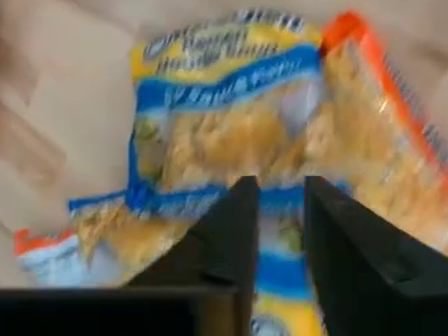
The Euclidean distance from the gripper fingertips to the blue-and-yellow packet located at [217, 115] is 98 mm.
